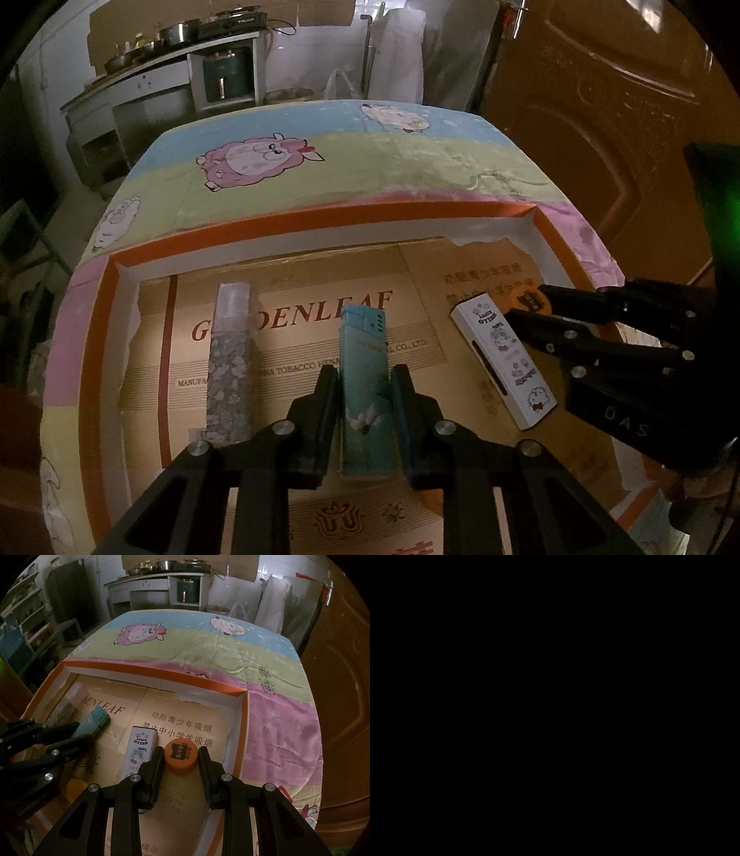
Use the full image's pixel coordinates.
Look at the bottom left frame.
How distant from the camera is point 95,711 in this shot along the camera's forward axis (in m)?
0.140

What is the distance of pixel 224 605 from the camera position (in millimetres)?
1336

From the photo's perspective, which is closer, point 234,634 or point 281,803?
point 281,803

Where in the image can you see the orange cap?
(182, 757)

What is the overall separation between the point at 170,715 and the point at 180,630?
0.206 metres

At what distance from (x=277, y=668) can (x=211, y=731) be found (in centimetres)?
18.5

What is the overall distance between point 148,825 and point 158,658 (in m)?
0.216

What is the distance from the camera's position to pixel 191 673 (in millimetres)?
185

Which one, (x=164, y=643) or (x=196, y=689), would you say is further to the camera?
(x=164, y=643)

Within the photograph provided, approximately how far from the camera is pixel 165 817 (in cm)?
9.9

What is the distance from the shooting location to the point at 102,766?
122mm

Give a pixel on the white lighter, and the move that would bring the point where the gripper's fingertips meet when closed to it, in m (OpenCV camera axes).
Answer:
[140, 749], offset (-0.037, -0.005, -0.012)

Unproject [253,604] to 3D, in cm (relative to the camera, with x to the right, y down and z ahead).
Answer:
(84.4, -129.8, 116.0)

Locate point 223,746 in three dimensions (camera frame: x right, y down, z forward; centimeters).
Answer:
(3.9, 3.1, 13.0)

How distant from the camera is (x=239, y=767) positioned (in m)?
0.095

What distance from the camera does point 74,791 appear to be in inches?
3.72

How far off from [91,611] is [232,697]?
2.859 meters

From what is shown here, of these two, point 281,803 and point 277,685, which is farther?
point 277,685

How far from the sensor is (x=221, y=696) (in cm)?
14.5
